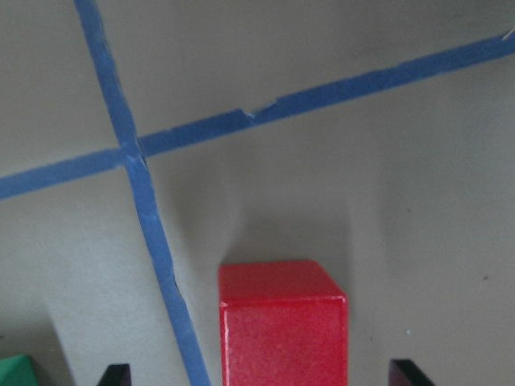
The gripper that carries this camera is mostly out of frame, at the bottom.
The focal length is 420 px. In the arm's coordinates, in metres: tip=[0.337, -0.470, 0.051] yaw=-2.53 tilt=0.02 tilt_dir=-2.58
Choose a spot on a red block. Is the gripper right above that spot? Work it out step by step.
Red block: at (283, 336)
Where the gripper would land: (256, 368)
Offset right in the image ≈ 0.010 m
Offset up in the image ≈ 0.013 m
Image right, in the arm's axes = (cos(yaw), sin(yaw)) = (cos(-2.53), sin(-2.53)) = (-0.819, -0.574)
Image up, in the arm's axes = (-sin(yaw), cos(yaw)) = (0.574, -0.819)
Move = offset right · image right + offset up · image up = 0.010 · (-0.819, -0.574) + 0.013 · (0.574, -0.819) = (-0.001, -0.016) m
Target = tip + move = (0.337, -0.470) + (-0.001, -0.016) = (0.336, -0.486) m
Distance to move = √((-0.001)² + (-0.016)²) = 0.016 m
Lined up (within 0.02 m)? 0.016 < 0.02, so yes
